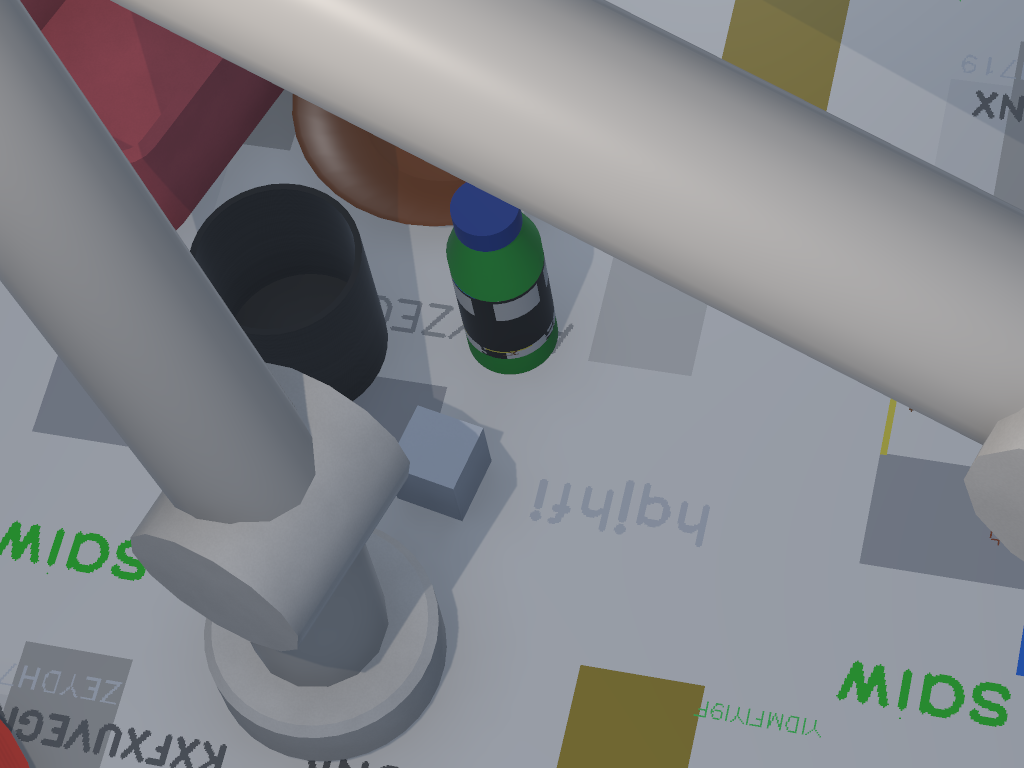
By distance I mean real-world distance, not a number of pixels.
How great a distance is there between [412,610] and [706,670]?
0.425 ft

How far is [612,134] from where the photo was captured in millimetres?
744

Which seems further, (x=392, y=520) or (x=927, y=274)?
(x=392, y=520)

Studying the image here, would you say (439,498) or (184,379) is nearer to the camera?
(184,379)

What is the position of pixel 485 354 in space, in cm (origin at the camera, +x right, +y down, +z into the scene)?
(-1.2, -1.3, 131.8)

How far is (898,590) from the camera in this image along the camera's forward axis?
125.7 centimetres

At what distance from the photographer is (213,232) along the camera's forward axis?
51.11 inches

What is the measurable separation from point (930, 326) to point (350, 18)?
16.9 cm

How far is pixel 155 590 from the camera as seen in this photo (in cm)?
129.6

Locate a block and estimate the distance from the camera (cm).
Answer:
(443, 462), 127.4 cm

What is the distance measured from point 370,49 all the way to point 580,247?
2.000 ft

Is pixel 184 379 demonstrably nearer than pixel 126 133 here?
Yes

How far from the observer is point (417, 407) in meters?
1.29

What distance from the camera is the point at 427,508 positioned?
130.0 cm

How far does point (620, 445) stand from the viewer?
1.30m

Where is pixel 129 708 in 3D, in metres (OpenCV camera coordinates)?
(-0.168, 0.142, 1.270)

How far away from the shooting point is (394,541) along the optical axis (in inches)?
49.52

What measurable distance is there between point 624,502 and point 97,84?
13.85 inches
